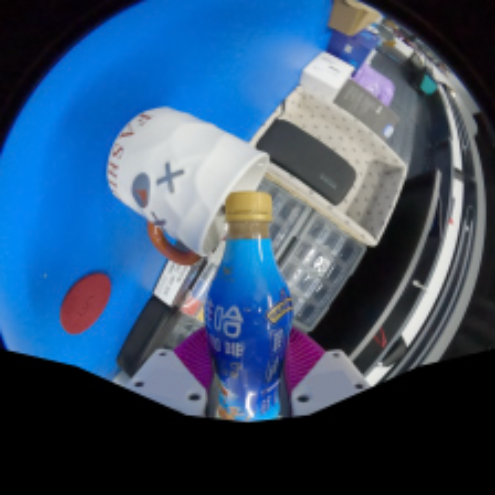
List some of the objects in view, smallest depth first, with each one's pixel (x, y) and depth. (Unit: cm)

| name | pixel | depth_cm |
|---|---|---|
| white mug | [177, 171] | 8.8 |
| white box | [173, 275] | 34.0 |
| dark gray box | [356, 100] | 34.5 |
| black rectangular case | [292, 149] | 35.5 |
| beige fabric storage box | [381, 175] | 41.5 |
| clear plastic organizer box | [314, 259] | 46.1 |

